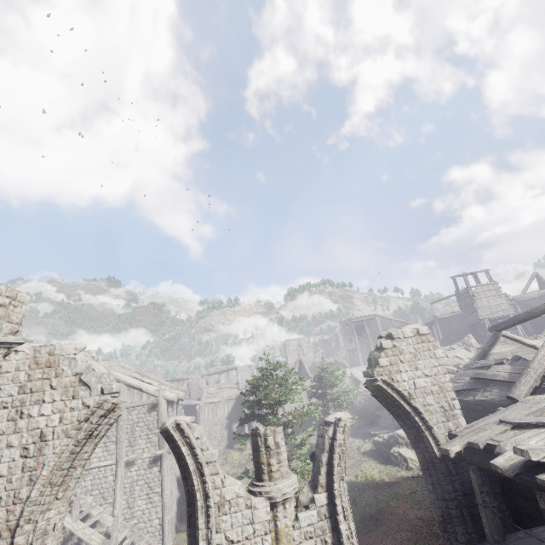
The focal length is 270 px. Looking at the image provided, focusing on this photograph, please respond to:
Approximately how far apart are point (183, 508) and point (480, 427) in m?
20.0

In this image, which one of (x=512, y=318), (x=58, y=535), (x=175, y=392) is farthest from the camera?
(x=175, y=392)

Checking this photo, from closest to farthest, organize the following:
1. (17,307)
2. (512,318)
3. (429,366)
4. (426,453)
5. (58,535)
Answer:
(58,535), (17,307), (426,453), (429,366), (512,318)

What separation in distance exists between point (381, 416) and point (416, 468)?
9545mm

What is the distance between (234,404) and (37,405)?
95.0ft

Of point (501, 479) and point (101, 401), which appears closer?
point (101, 401)

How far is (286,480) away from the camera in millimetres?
7508

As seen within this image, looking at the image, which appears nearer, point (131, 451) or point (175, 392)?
point (131, 451)

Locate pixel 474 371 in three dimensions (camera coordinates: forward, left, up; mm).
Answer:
(11938, -8860, -4346)

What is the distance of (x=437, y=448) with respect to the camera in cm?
895

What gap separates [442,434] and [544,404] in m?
3.11

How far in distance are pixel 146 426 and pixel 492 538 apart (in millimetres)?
16859

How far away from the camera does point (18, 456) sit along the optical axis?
21.8ft

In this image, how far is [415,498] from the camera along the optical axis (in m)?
14.9

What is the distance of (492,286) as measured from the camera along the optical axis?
31766 mm

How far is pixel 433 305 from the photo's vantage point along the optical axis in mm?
46000

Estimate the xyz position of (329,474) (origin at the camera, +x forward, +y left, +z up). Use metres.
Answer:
(7.92, -1.65, -5.88)

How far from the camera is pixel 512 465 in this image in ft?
18.2

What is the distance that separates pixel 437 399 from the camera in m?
9.79

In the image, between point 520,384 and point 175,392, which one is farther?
point 175,392

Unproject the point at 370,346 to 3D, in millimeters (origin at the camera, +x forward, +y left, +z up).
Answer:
(49531, -17878, -13389)

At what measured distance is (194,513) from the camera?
6.92 m

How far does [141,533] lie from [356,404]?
28.1 metres
